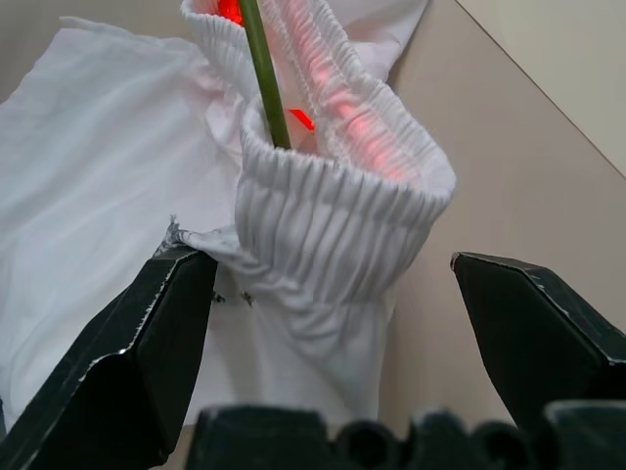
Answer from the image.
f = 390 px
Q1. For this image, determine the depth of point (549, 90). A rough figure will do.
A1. 0.28 meters

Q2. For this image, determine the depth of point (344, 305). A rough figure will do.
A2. 0.08 meters

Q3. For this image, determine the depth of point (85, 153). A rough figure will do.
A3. 0.25 meters

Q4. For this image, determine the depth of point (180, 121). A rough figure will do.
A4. 0.22 meters

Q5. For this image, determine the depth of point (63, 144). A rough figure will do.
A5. 0.25 meters

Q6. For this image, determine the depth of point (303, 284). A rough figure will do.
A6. 0.08 meters

